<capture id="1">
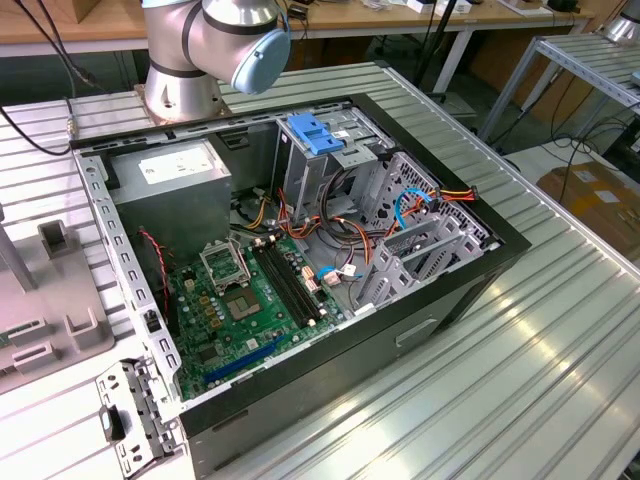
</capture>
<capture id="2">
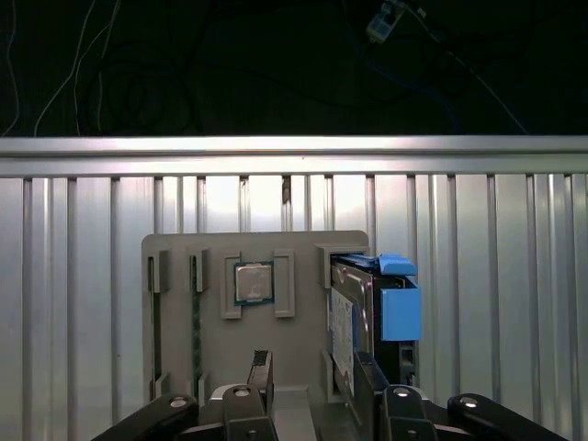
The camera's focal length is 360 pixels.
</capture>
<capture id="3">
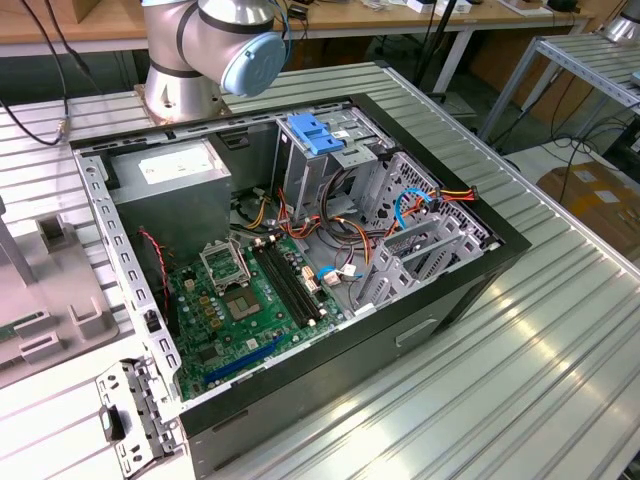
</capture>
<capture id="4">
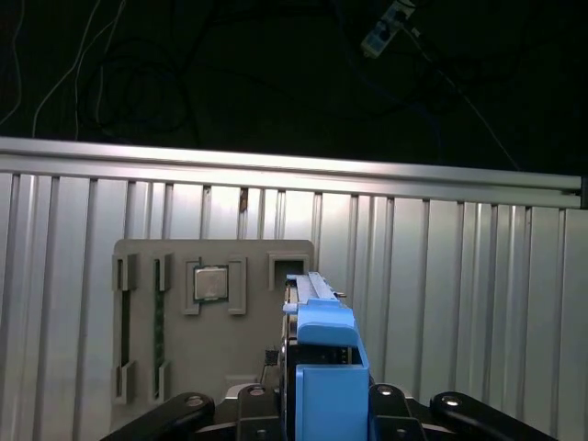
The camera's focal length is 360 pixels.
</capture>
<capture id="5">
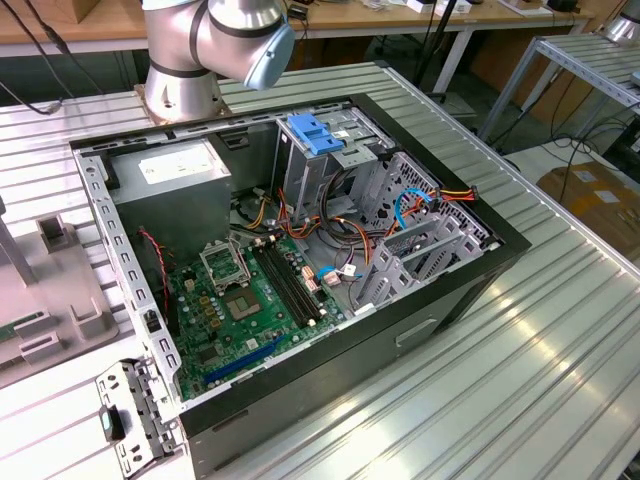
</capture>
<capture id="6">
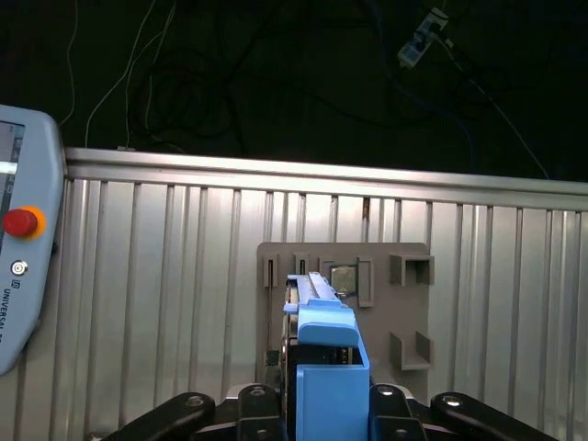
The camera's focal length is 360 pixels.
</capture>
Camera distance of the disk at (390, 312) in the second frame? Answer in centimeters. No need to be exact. Approximately 18cm.
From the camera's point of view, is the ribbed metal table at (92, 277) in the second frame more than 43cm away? No.
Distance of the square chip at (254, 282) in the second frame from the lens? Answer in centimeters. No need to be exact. Somewhere near 32cm.
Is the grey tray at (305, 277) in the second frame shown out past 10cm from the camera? Yes.
